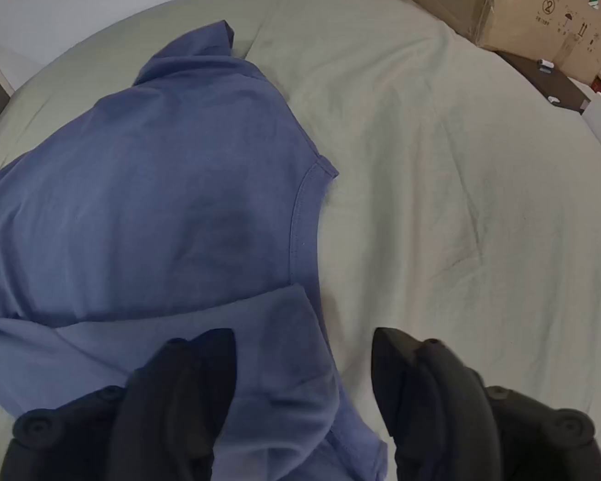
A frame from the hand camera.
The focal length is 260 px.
Is the spot at pixel (428, 251) further away from the camera than the spot at pixel (144, 118)? Return a boolean.
False
Is the spot at pixel (302, 301) further away from the camera than the spot at pixel (83, 126)? Return a boolean.
False
Is the spot at pixel (346, 402) further away from the camera than the spot at pixel (124, 182)? Return a boolean.
False
